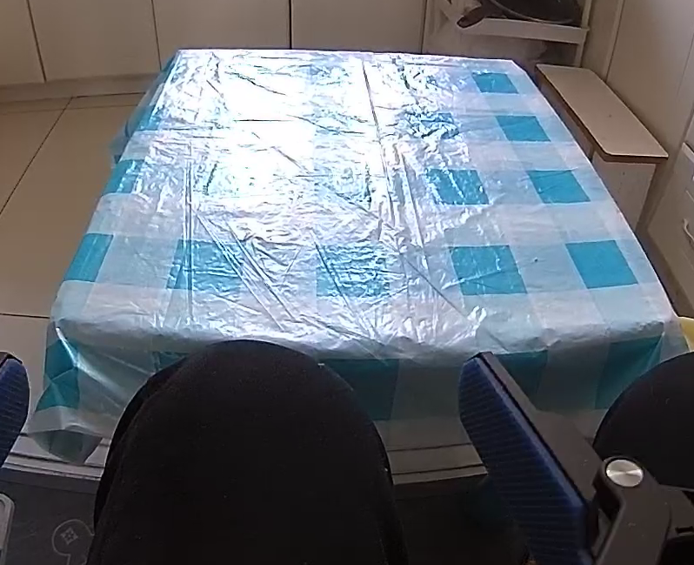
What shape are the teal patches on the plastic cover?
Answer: The teal patches are roughly square.
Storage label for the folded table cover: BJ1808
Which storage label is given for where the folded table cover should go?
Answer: The folded table cover should go to the place labelled BJ1808.
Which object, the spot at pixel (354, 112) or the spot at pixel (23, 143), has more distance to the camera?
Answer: The spot at pixel (23, 143)
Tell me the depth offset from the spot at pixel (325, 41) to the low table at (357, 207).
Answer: About -855 mm
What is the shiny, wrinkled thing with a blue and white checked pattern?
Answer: It is a plastic tablecloth covering a table.
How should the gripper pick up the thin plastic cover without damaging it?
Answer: Pinch a loose edge gently and lift it slowly so the thin plastic doesn't tear.
